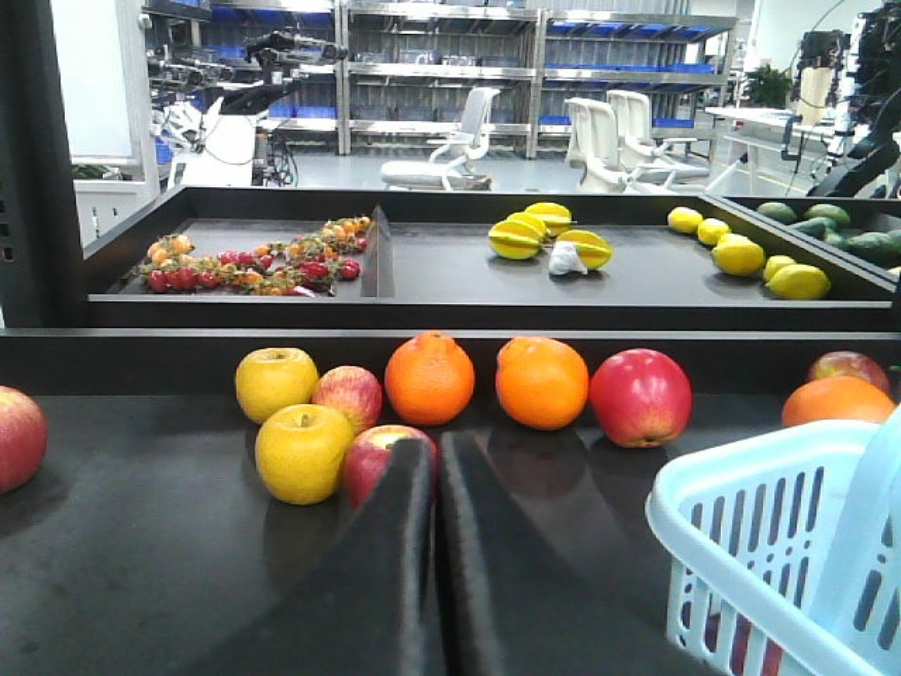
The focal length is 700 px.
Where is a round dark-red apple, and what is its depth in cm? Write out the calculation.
Position in the image: (639, 393)
Endpoints: (622, 351), (661, 443)
Apparent span = sqrt((661 - 622)^2 + (443 - 351)^2) = 100 px
Physical span: about 9.1 cm
Distance from the camera = focal length * physical span / apparent span = 700 * 9.1 / 100 = 63.7 cm
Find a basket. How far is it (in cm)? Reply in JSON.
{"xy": [749, 514], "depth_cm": 40.1}
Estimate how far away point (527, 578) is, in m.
0.075
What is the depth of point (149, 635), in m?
0.445
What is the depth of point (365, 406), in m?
0.657
